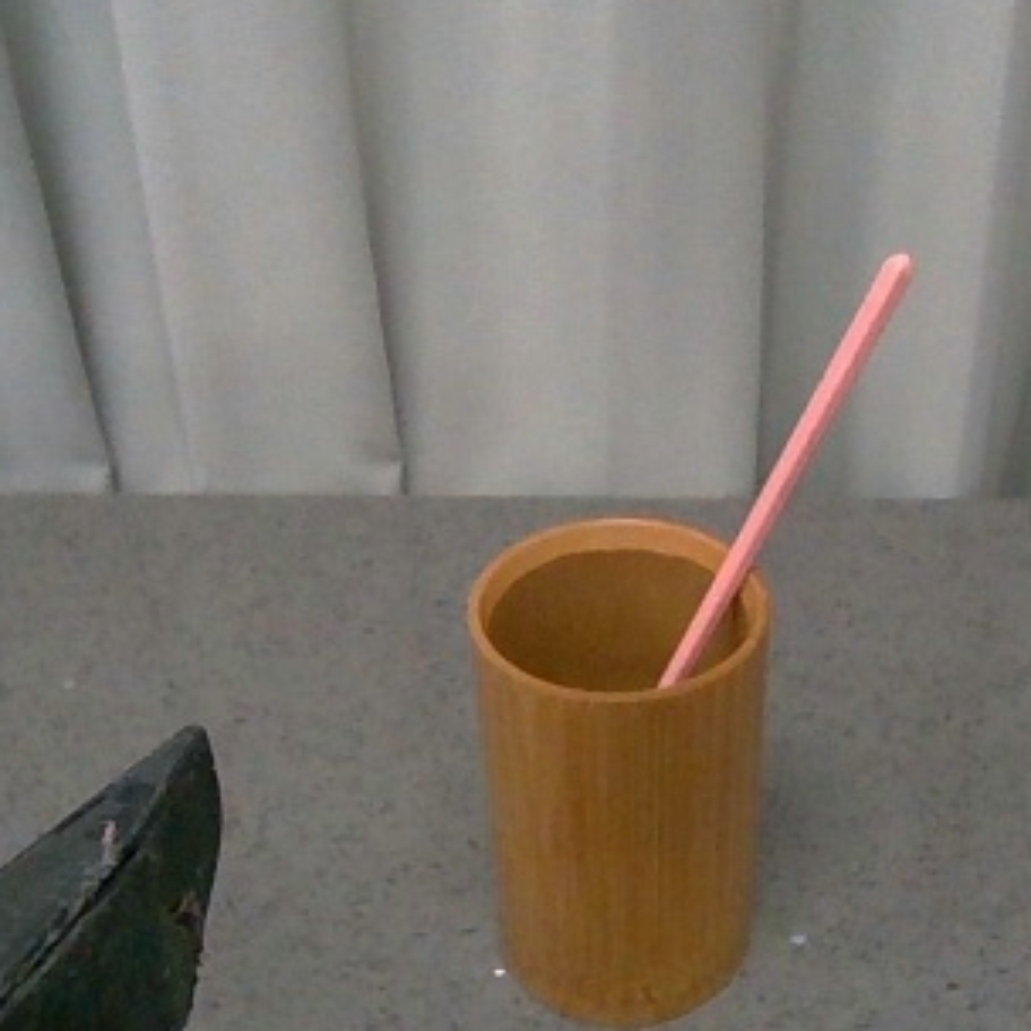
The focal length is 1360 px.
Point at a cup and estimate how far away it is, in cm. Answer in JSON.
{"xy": [622, 774], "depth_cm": 34.7}
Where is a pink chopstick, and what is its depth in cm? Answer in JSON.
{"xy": [856, 344], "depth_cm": 35.8}
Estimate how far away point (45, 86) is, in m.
0.578
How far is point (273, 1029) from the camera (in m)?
0.402
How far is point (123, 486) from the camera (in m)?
0.671
